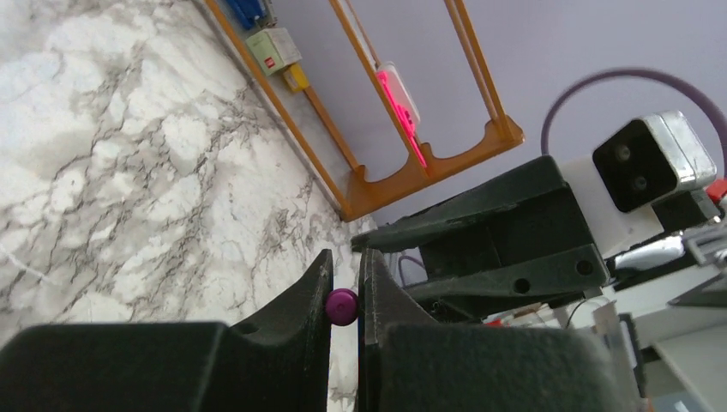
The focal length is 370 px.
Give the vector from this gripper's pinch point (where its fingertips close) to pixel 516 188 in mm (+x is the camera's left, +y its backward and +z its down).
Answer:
(-90, -57, -31)

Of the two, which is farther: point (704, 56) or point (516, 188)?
point (704, 56)

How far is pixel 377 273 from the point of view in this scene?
0.11 meters

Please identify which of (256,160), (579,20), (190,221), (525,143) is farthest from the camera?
(525,143)

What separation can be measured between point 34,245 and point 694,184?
1.091 ft

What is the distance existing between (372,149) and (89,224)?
0.58m

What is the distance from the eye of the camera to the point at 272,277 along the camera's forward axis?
0.38 m

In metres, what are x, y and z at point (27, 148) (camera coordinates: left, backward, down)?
(0.195, -0.211, -0.036)

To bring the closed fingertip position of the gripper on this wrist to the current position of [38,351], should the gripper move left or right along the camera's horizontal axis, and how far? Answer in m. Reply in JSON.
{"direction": "left", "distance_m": 0.021}

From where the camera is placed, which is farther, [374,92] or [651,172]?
[374,92]

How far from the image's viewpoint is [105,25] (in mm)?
306

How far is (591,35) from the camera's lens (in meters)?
0.65

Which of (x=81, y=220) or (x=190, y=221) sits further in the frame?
(x=190, y=221)

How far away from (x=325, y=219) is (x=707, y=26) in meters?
0.71

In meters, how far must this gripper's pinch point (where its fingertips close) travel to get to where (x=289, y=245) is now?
0.30

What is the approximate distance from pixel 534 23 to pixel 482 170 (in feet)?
0.93

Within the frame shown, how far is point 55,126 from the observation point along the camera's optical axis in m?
0.23

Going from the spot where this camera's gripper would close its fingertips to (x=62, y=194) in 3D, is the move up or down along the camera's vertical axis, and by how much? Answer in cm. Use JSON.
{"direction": "up", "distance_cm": 2.8}

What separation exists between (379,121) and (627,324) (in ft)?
1.99

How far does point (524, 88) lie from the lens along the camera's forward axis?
69.9 centimetres

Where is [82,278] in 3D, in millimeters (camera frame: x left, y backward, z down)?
(162, -209, 39)

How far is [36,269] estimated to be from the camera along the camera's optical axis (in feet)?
0.62

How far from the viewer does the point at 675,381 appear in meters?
2.42

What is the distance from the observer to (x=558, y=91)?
69.4 cm

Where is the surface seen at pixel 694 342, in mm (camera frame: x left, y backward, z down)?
(-2307, -2589, 930)

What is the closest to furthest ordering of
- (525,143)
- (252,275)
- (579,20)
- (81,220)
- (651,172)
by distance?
(651,172)
(81,220)
(252,275)
(579,20)
(525,143)

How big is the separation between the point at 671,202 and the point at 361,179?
54.2 cm
